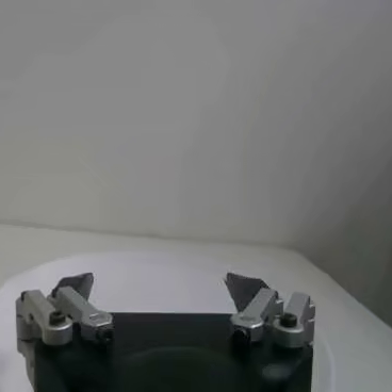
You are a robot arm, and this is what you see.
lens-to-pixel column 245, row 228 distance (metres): 0.678
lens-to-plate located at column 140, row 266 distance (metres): 0.454
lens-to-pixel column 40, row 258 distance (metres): 0.482
